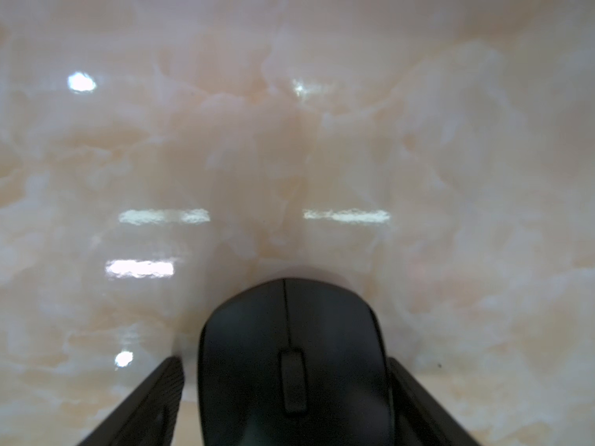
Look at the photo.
[request] What's the fingertip-to-target distance if the target is the black mouse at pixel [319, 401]?
A: 2.4 centimetres B: 1.2 centimetres
[reply] A
